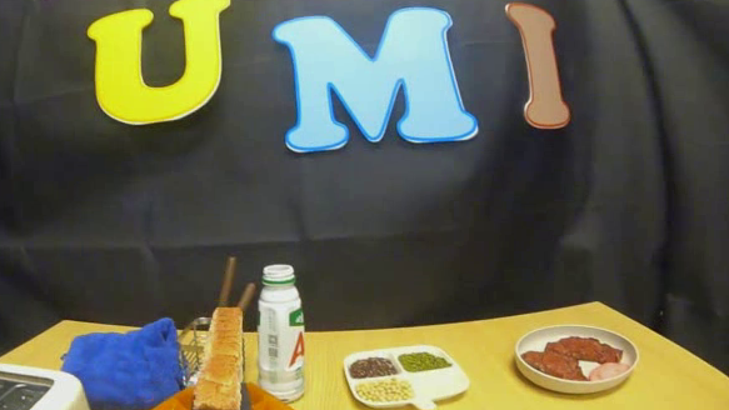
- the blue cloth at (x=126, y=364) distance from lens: 40.3 cm
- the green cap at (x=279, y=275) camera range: 44.7 cm
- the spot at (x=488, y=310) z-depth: 75.1 cm
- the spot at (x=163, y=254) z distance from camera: 65.7 cm
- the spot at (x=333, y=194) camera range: 69.0 cm
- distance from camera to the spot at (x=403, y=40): 68.9 cm
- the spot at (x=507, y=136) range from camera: 72.8 cm
